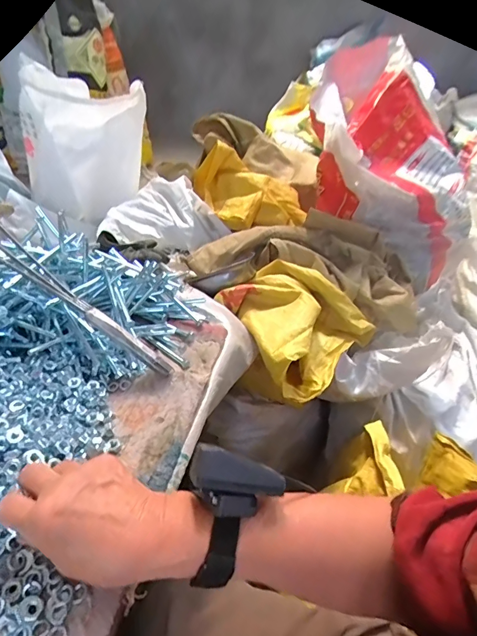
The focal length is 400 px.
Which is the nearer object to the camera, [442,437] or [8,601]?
[8,601]

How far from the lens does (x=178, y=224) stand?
2.877 ft

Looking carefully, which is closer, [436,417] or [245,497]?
[245,497]

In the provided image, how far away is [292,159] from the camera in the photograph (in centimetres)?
100.3

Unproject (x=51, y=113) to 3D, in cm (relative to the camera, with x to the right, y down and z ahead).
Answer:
(-47.4, -51.7, 102.2)

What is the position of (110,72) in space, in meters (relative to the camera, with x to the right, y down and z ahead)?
(-0.697, -1.334, 2.197)

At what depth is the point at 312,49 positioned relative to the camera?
221.2cm

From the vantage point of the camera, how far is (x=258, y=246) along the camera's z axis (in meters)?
0.769

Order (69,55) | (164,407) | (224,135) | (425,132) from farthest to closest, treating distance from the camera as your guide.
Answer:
(69,55) → (224,135) → (425,132) → (164,407)

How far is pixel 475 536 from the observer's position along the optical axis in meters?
0.265

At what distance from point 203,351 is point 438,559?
327 mm

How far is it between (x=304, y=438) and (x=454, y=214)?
530 mm

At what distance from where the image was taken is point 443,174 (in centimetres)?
97.1

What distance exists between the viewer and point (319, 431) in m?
0.816

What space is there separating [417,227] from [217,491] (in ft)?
2.202

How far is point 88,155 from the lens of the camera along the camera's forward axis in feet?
3.582

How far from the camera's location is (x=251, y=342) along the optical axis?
0.601 metres

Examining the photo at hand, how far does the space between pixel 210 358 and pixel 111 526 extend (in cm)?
24.9

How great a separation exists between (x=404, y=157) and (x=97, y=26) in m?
1.935

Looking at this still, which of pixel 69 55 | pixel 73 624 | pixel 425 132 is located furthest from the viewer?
pixel 69 55

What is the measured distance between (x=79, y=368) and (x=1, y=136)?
2.489 m

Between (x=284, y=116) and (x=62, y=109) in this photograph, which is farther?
(x=284, y=116)

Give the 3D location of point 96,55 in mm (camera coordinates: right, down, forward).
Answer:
(-702, -1301, 2001)
